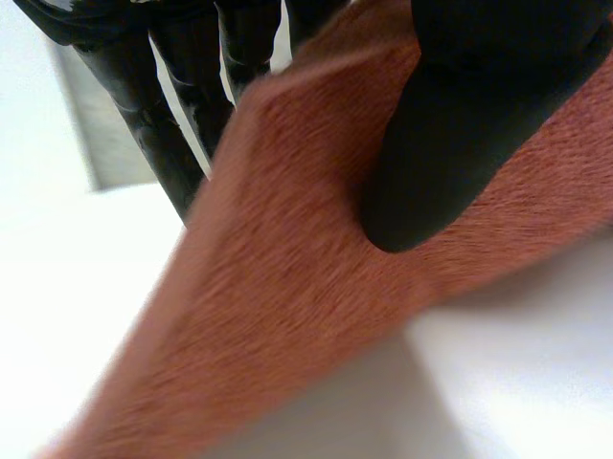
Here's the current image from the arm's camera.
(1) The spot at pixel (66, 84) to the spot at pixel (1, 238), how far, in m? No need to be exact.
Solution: 0.32 m
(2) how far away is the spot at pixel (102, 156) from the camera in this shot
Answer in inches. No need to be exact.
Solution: 25 in
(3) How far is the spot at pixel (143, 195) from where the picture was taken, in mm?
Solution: 513 mm
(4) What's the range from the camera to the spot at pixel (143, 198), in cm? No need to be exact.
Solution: 50 cm
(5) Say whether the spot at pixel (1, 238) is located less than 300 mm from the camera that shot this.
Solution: no
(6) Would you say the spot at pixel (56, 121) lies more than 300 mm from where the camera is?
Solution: yes
